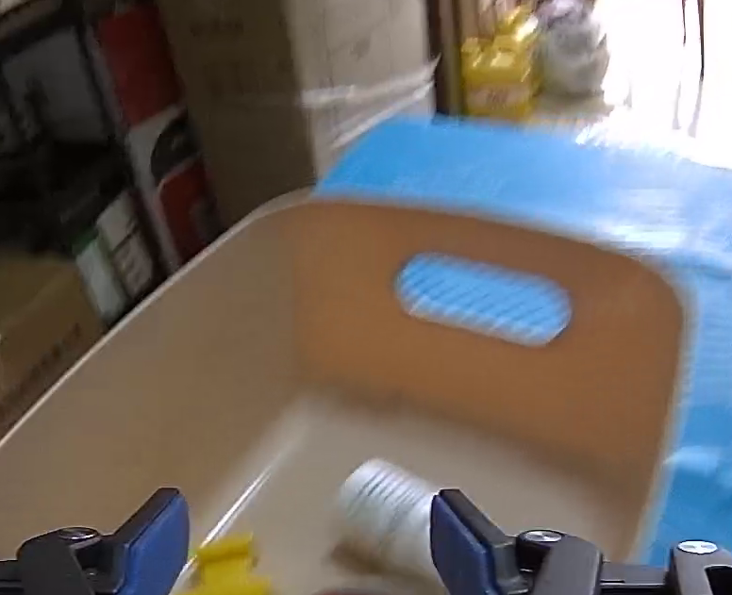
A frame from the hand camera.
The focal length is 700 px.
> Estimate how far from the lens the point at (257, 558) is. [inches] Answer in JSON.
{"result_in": 11.9}
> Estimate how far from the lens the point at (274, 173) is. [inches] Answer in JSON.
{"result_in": 42.8}
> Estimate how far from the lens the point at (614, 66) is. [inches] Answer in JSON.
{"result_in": 73.2}
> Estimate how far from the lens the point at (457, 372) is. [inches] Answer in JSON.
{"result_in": 13.4}
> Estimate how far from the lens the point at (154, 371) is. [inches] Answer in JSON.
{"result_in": 11.1}
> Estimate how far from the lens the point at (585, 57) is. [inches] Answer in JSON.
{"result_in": 64.2}
